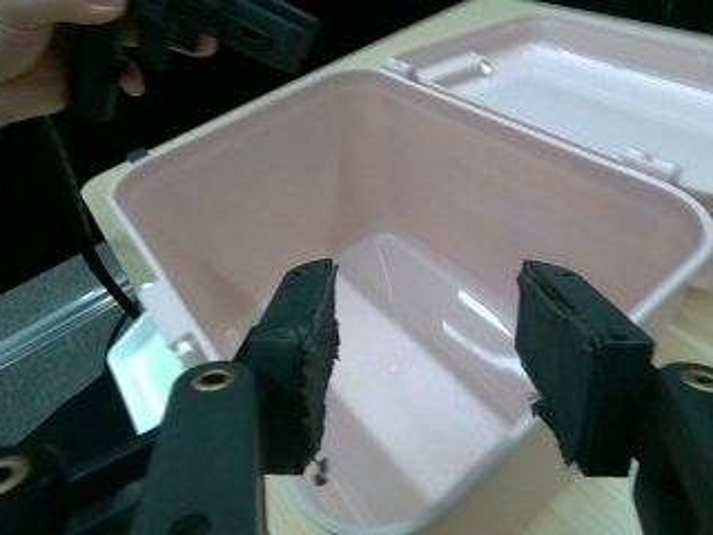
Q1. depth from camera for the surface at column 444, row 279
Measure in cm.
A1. 31.8 centimeters

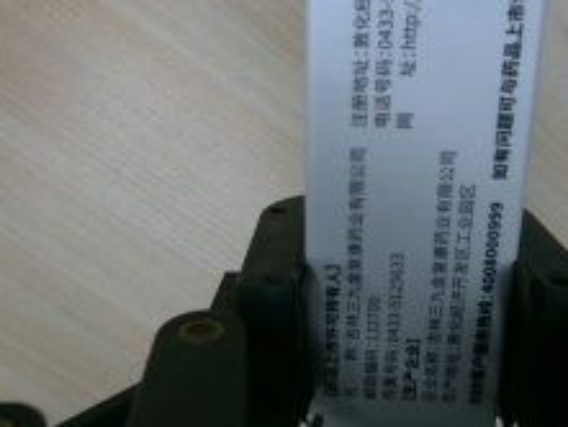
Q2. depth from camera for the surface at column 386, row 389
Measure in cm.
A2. 7.8 centimeters

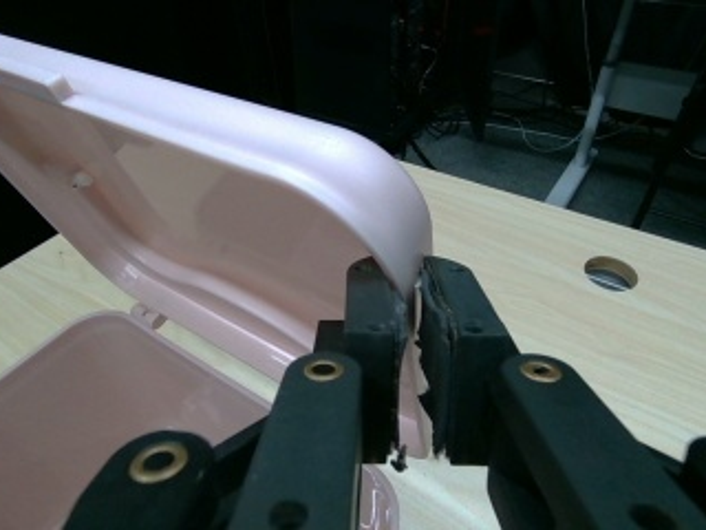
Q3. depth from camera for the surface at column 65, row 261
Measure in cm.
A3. 51.7 centimeters

